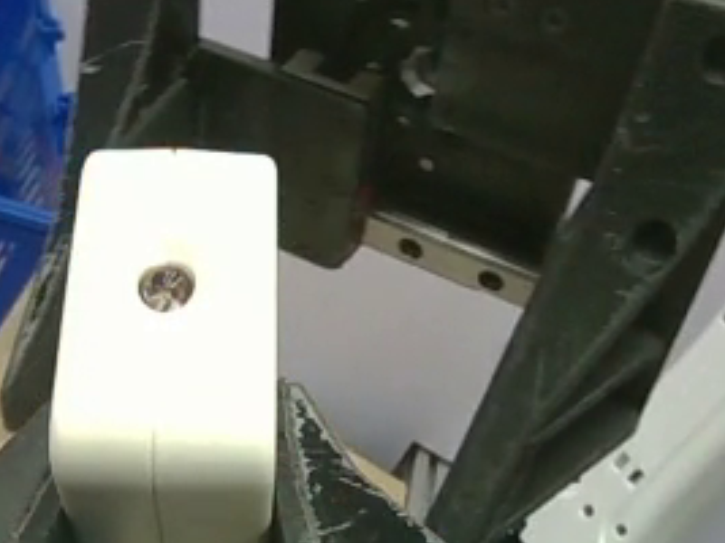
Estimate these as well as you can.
How much distance separates the camera from the surface at 329,172?
Approximately 23.6 centimeters.
Is the surface at 346,23 at less than 32 centimeters from the camera? (Y/N)
Y.
What distance is the surface at 183,161 from the camera at?
Approximately 10.1 centimeters.
depth of the surface at 386,261
Approximately 83.5 centimeters.
So how far away from us is the surface at 302,147 in this picture?
Approximately 23.5 centimeters.
how about the surface at 590,392, is it farther than 14 centimeters from the camera
(Y/N)
Y.
Camera-to-surface at 644,305 range?
Approximately 20.3 centimeters.
Between the surface at 183,161 and the surface at 346,23, what's the distance?
Approximately 13.5 centimeters.
